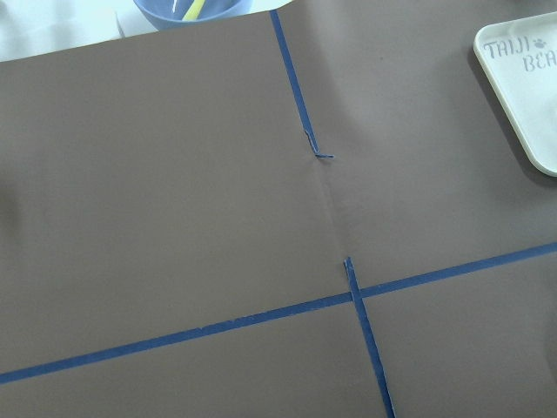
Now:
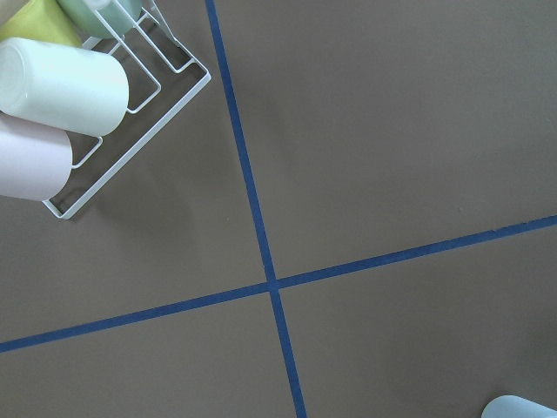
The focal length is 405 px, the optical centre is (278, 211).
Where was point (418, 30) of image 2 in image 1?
[158, 140]
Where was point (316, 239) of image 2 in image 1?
[27, 334]
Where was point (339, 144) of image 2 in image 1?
[68, 241]
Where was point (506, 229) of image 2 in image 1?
[211, 326]
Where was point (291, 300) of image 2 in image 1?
out of view
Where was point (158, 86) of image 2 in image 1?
out of view
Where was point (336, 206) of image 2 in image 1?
[53, 301]
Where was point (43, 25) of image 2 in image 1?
out of view
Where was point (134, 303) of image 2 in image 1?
out of view
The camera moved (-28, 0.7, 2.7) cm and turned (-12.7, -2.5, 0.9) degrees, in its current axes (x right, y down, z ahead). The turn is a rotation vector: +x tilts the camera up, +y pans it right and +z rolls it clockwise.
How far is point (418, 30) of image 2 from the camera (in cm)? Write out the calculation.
Same point in image 1: (158, 140)
Lens distortion: small
Corrected for the turn = (158, 140) rotated by (12.7, 2.5, -0.9) degrees = (168, 46)
Shift in x = 168 − 418 = -250 px
Pixels from centre = 168 − 278 = -110 px
Depth = (focal length × move right − pixels from centre × move ahead) / shift = (405 × (-28) − (-110) × 2.7) / (-250) = (-11340 − (-297)) / (-250) = -11043 / (-250) = 44.2 cm
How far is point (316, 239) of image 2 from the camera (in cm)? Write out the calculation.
Same point in image 1: (27, 334)
Lens distortion: small
Corrected for the turn = (27, 334) rotated by (12.7, 2.5, -0.9) degrees = (62, 242)
Shift in x = 62 − 316 = -254 px
Pixels from centre = 62 − 278 = -216 px
Depth = (focal length × move right − pixels from centre × move ahead) / shift = (405 × (-28) − (-216) × 2.7) / (-254) = (-11340 − (-583.2)) / (-254) = -10756.8 / (-254) = 42.3 cm
